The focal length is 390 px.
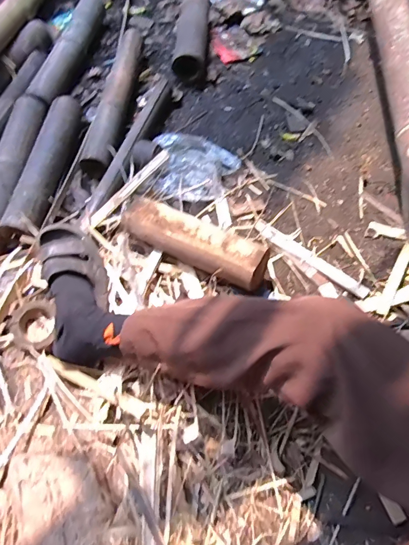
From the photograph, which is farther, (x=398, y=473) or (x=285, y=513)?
(x=285, y=513)

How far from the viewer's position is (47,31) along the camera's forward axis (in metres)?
1.126

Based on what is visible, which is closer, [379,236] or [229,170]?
[379,236]

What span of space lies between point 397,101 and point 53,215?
0.732 m

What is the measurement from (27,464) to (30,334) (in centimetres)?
22.6

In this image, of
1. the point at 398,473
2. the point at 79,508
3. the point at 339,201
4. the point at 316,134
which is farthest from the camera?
the point at 316,134

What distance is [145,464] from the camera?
1.909ft

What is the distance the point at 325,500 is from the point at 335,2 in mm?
1318

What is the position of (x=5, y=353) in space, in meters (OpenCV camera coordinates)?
(-0.359, 0.146, 0.700)

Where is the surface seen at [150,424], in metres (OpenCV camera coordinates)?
(-0.085, 0.241, 0.616)

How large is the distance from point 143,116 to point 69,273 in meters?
0.506

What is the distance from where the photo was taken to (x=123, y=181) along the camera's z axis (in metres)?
0.846

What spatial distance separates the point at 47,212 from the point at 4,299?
18.9 centimetres

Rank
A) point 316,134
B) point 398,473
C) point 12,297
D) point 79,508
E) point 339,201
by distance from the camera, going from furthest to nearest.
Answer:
point 316,134, point 339,201, point 12,297, point 79,508, point 398,473

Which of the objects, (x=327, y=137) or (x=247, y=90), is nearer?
(x=327, y=137)

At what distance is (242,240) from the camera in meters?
0.692

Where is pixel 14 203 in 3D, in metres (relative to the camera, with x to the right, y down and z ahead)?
(-0.368, -0.135, 0.750)

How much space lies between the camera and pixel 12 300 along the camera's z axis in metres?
0.744

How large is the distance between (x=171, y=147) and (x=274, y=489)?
0.713 metres

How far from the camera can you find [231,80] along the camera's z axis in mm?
1035

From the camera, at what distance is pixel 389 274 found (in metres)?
0.728

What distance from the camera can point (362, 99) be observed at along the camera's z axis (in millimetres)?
972

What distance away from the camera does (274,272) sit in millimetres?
753
